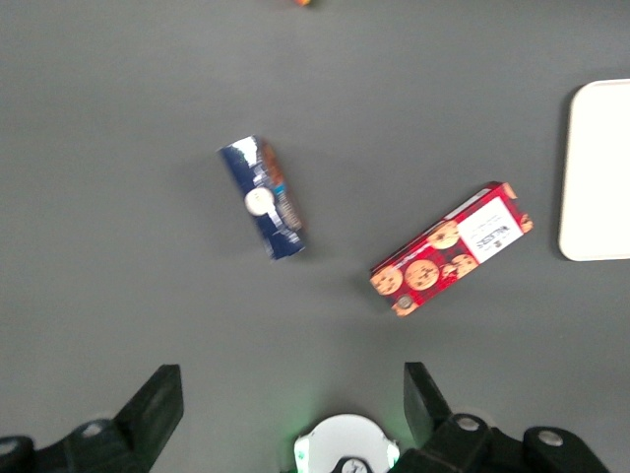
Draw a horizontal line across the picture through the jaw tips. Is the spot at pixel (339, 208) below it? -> no
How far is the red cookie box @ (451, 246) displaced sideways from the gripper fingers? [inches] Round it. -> right by 8 inches
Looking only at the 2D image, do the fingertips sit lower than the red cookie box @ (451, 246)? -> yes
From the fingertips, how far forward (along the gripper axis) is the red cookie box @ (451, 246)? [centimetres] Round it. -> 38 centimetres
